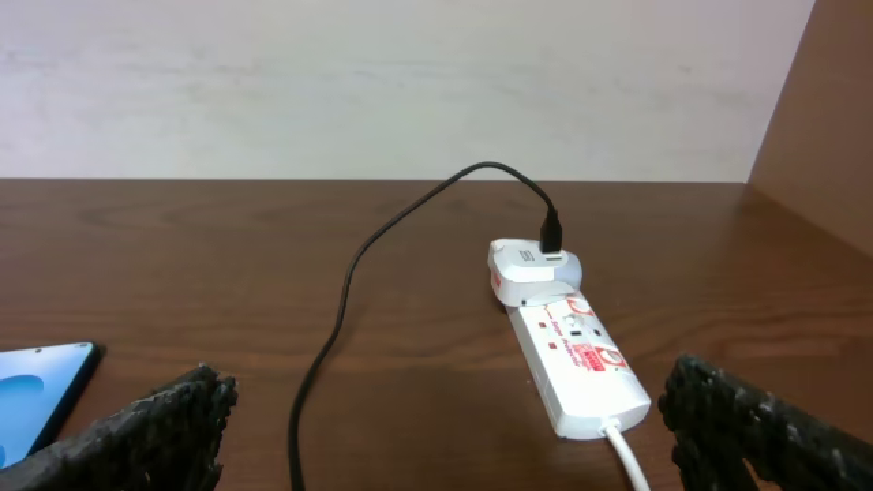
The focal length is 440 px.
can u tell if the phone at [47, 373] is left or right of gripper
Left
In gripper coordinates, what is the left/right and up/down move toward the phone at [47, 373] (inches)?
Left: 10.3 in, down: 5.2 in
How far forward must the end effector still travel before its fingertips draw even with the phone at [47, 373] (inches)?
6.3 in
